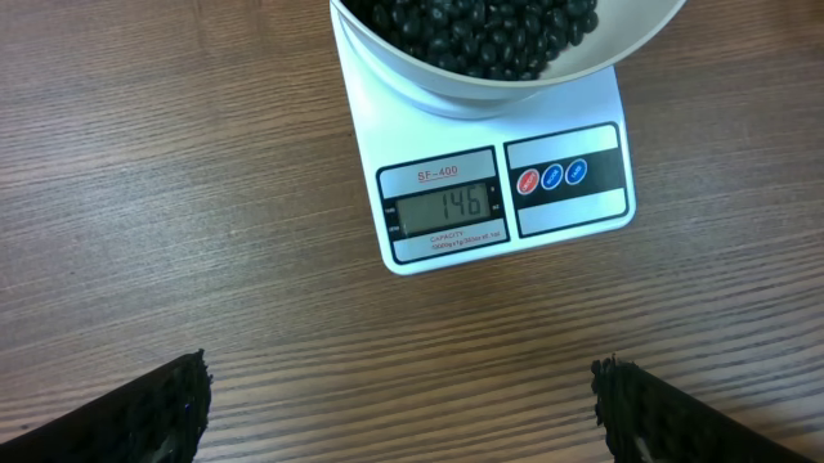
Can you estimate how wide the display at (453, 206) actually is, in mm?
21 mm.
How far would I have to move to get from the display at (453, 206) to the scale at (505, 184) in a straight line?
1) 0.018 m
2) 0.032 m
2
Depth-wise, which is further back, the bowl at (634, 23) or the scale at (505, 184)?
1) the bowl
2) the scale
2
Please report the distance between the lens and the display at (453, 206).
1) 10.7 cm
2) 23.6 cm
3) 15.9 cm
2
